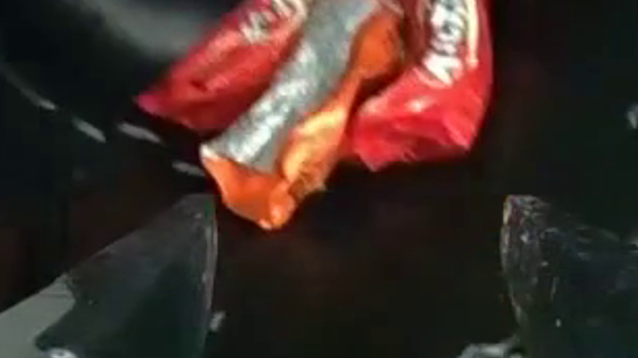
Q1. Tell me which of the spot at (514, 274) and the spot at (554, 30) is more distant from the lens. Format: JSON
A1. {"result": "spot at (554, 30)"}

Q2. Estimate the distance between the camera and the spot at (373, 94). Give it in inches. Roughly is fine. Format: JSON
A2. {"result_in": 6}

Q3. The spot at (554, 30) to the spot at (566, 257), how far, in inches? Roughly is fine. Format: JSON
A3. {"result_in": 3}

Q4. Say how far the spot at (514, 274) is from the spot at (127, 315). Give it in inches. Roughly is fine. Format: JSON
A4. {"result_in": 2}

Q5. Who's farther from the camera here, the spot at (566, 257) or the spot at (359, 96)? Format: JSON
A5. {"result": "spot at (359, 96)"}

